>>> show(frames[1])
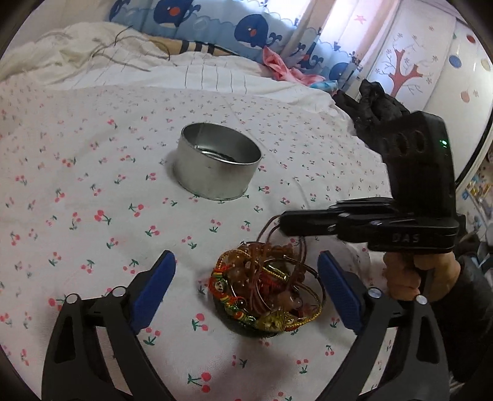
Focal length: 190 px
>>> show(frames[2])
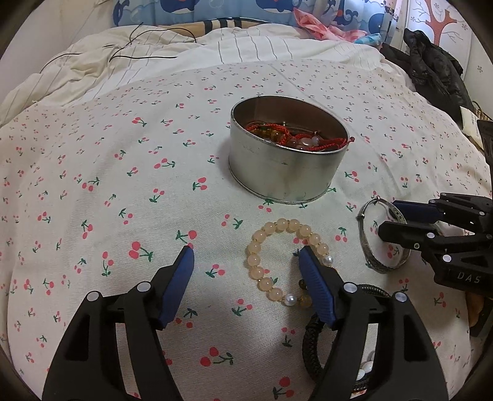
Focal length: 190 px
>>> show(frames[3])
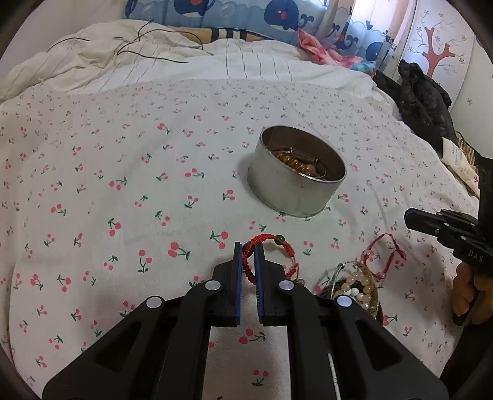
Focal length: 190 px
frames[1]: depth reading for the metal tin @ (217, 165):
17.4 centimeters
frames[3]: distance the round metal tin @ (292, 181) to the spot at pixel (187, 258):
10.4 centimeters
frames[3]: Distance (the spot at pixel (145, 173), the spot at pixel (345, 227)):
21.2 centimeters
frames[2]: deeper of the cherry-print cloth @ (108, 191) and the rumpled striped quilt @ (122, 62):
the rumpled striped quilt
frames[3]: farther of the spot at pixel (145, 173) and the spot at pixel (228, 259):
the spot at pixel (145, 173)
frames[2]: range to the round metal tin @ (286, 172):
12.1 centimeters
